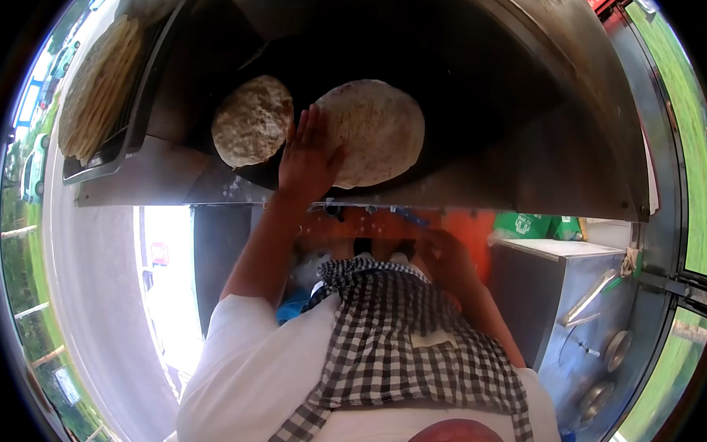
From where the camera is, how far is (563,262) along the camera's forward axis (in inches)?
22.77

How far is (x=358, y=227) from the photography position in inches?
48.02

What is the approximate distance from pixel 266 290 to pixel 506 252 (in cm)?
113.5

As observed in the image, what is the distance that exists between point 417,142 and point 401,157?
0.142ft

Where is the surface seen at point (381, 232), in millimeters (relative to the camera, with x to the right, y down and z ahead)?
(138, 54, 1193)

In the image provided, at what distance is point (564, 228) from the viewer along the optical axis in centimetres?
109.4

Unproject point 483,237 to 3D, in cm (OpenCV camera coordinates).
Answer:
(82.3, 9.6, 138.4)

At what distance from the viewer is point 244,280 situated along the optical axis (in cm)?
33.6

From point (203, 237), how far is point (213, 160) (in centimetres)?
25.7

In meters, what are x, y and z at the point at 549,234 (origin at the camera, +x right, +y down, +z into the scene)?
(1.310, 0.069, 1.234)

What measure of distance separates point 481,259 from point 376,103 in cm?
138.2

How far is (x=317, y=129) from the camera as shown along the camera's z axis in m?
0.397

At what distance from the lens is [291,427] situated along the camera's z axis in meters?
0.124

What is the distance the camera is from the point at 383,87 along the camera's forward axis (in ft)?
1.383

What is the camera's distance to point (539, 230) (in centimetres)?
129.7

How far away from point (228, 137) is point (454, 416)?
585 millimetres

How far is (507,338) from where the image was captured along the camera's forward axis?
1.062 feet
